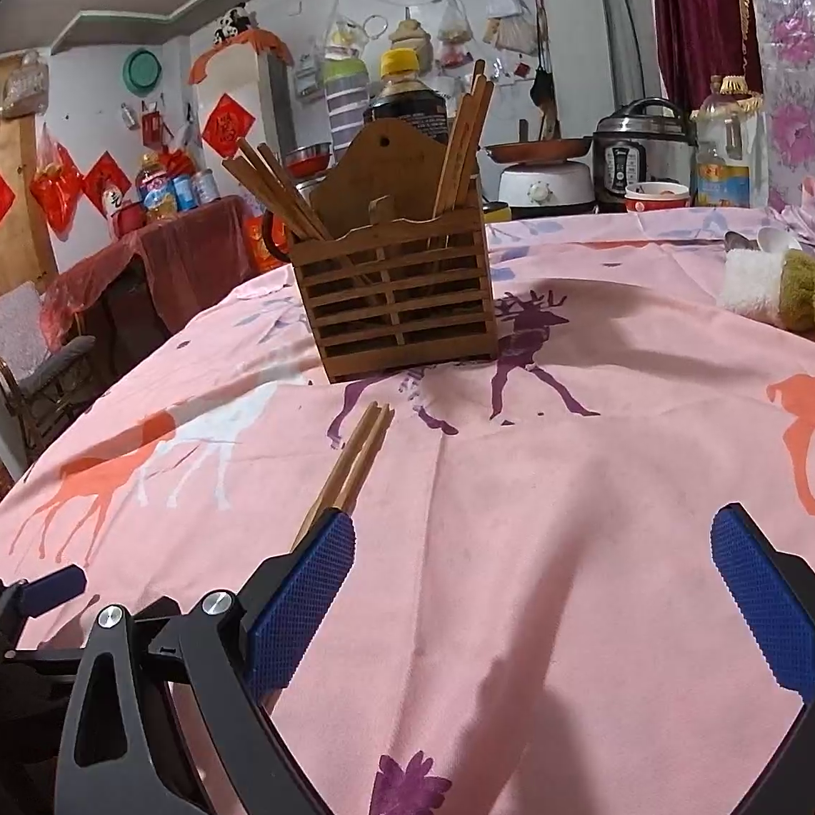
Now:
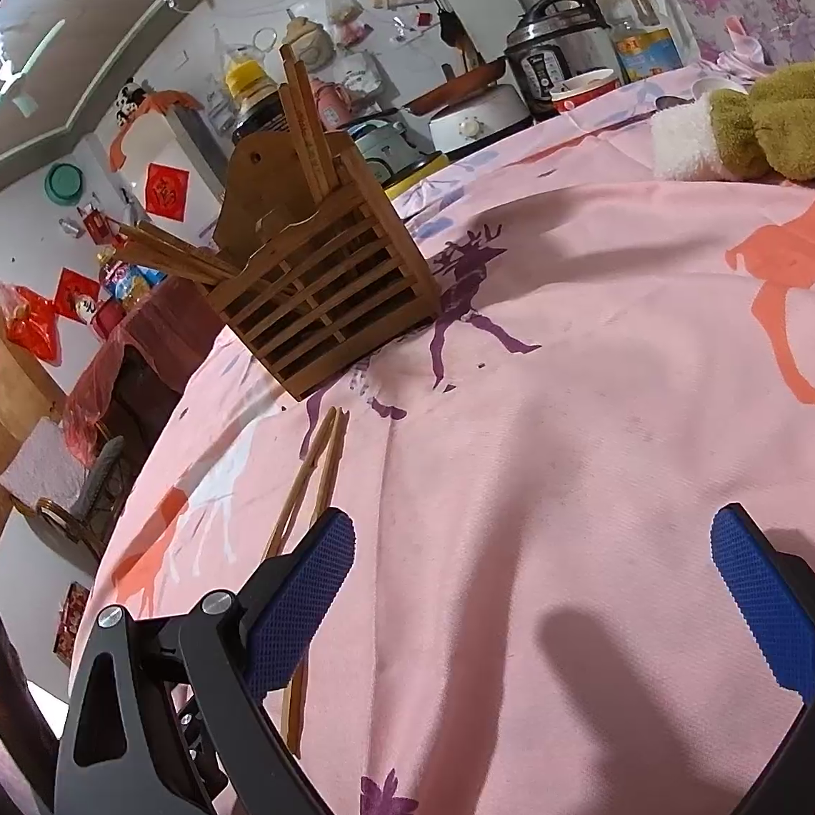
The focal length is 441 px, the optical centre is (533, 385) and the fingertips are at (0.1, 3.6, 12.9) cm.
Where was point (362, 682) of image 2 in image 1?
[388, 665]
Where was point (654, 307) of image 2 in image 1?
[707, 413]
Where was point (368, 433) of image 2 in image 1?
[413, 437]
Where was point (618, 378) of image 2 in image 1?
[670, 460]
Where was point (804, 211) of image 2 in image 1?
out of view
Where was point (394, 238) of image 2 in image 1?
[486, 273]
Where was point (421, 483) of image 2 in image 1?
[473, 499]
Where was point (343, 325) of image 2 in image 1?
[409, 330]
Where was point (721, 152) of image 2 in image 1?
[780, 302]
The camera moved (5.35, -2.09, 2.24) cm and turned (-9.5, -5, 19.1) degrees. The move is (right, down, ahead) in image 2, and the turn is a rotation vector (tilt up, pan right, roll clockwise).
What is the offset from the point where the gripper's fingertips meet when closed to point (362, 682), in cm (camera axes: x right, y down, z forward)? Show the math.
Same point in image 1: (388, 665)
Lens distortion: too large to triangulate
Depth ≈ 12.9 cm
Right of the camera ≈ -6.5 cm
Down from the camera ≈ 11.2 cm
Offset = (right, down, depth) − fingertips = (-6.5, 11.2, 12.9) − (0.1, 3.6, 12.9) = (-6.6, 7.6, 0.0) cm
Between the fingers? no
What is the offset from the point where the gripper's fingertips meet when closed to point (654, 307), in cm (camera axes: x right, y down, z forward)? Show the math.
Same point in image 1: (707, 413)
Lens distortion: too large to triangulate
Depth ≈ 20.2 cm
Right of the camera ≈ 5.8 cm
Down from the camera ≈ -3.7 cm
Offset = (right, down, depth) − fingertips = (5.8, -3.7, 20.2) − (0.1, 3.6, 12.9) = (5.7, -7.3, 7.3) cm
Between the fingers? no
